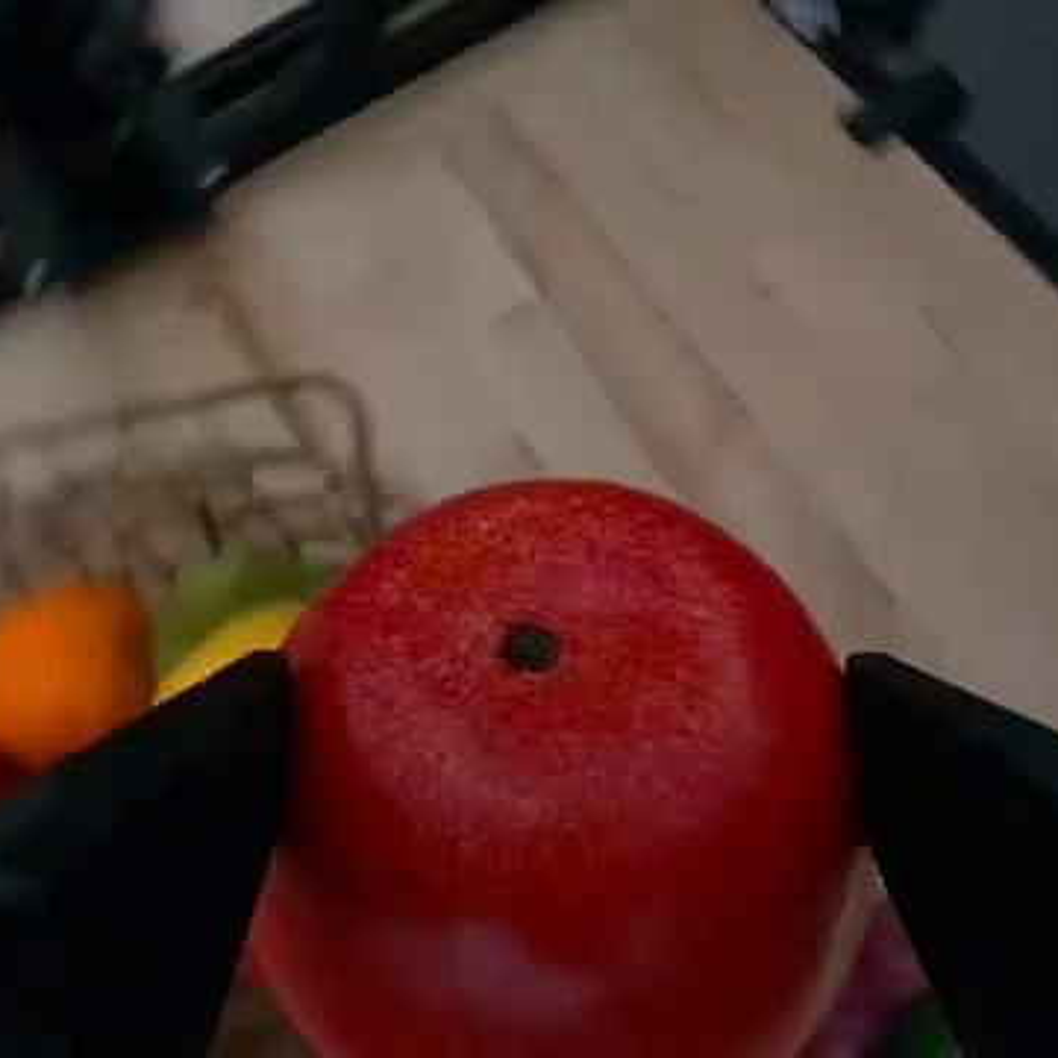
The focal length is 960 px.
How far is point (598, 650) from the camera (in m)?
0.098
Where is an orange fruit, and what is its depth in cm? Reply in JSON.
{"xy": [60, 662], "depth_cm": 34.5}
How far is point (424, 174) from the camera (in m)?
0.511
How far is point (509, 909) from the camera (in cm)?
9.2
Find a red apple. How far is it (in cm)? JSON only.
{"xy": [562, 877], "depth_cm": 9.1}
